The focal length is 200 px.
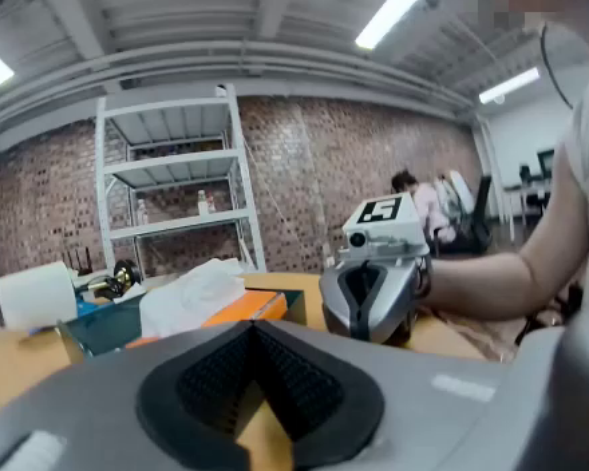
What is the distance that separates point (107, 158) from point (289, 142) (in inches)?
69.93

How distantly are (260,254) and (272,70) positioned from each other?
1.927 metres

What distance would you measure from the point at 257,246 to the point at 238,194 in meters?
0.634

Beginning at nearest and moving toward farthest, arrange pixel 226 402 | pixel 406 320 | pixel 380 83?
pixel 226 402 < pixel 406 320 < pixel 380 83

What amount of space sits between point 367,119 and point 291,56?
1.231 metres

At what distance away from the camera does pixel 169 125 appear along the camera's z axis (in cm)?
118.3

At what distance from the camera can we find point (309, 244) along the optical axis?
2046 mm

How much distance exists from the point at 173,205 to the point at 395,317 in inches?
69.92

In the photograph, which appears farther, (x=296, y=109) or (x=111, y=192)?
(x=296, y=109)

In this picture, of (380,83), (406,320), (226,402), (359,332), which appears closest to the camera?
(226,402)

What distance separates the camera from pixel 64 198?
1056 mm

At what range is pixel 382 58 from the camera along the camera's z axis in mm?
1978

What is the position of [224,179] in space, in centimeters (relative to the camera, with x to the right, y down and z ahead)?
(-61.7, -50.2, 168.5)

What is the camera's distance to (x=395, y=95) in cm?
254.5

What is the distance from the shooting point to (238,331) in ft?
0.322

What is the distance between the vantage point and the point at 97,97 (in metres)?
1.147

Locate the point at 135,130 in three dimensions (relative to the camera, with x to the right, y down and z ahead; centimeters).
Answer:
(-113.2, -78.5, 107.3)

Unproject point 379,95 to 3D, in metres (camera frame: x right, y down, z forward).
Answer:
(1.248, -1.861, 2.417)

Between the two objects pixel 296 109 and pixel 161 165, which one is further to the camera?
pixel 296 109

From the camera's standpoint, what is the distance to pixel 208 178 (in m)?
1.611

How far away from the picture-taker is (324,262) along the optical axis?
2.119 meters

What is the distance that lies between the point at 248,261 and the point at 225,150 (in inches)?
35.03

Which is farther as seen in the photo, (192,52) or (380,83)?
(380,83)
